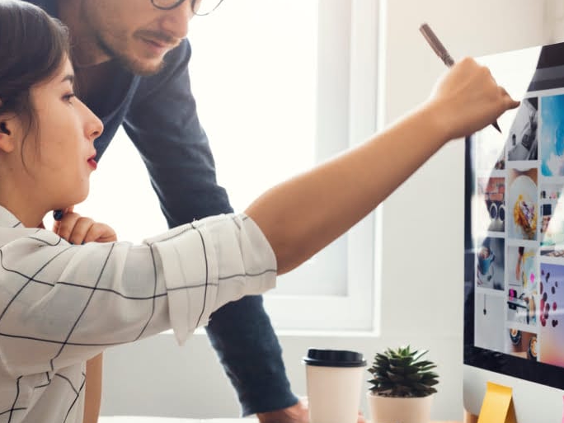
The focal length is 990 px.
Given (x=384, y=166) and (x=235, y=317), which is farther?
(x=235, y=317)

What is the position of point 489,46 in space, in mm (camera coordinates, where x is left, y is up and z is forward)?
(-475, 377, 2287)

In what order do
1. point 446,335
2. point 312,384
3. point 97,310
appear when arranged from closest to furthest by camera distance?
point 97,310, point 312,384, point 446,335

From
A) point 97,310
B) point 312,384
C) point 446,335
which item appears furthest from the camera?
point 446,335

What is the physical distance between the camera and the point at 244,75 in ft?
8.31

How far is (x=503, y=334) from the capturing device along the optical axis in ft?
4.35

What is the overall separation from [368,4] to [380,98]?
0.78 ft

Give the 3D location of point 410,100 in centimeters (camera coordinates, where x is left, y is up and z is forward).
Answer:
(-29, 25, 226)

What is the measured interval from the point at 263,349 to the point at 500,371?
1.68 feet

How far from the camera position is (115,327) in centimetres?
95

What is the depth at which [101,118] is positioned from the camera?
1752mm

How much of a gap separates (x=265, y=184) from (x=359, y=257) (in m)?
0.31

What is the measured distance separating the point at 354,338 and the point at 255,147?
58cm

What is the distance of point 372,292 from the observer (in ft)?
7.91

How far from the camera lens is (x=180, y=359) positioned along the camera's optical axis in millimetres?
2247

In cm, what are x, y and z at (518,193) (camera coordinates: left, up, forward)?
(-31, 2, 130)

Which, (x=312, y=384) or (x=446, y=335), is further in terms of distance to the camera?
(x=446, y=335)

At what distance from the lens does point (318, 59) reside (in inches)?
97.5

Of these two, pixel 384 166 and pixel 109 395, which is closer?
pixel 384 166

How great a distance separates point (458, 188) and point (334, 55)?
1.58ft

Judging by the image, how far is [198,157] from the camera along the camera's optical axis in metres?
1.89

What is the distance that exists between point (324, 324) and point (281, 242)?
1.43 meters

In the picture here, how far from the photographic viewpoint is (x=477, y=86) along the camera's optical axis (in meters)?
1.12
